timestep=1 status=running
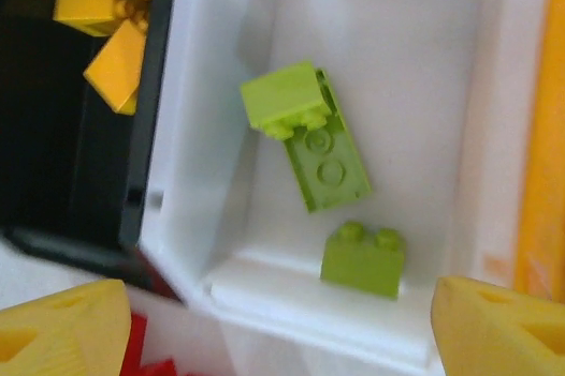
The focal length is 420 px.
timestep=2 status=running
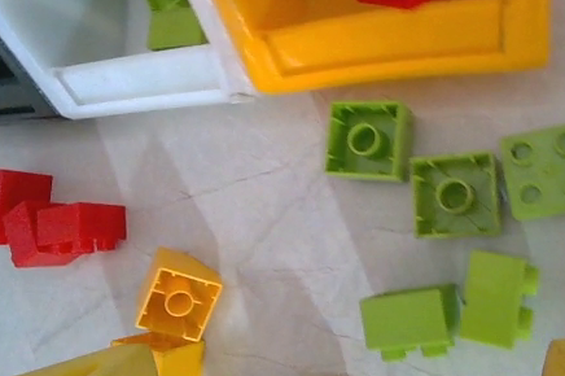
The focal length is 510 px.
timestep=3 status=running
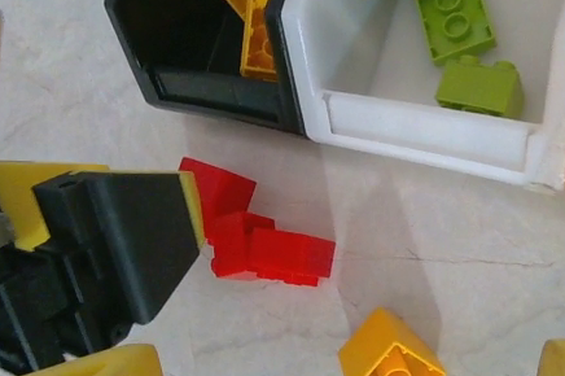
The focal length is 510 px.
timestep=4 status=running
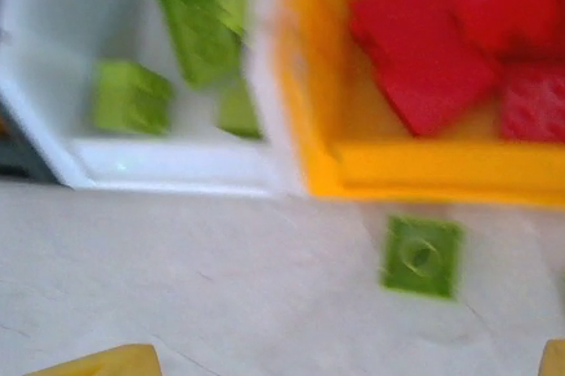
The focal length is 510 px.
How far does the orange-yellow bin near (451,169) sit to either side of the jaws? right 4.0 cm
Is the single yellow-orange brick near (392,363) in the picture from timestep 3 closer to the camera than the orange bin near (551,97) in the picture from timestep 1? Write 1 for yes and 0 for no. 0
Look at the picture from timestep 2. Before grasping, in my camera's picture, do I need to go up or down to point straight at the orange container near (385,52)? up
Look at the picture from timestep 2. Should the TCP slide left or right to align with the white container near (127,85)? left
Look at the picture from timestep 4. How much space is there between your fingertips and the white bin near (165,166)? 15.6 cm
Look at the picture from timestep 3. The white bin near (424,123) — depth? 21.7 cm
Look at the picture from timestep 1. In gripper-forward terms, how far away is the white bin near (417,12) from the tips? 14.0 cm
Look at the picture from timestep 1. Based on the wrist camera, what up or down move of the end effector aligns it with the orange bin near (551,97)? up 3.3 cm
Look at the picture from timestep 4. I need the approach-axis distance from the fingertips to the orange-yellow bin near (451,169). 10.4 cm
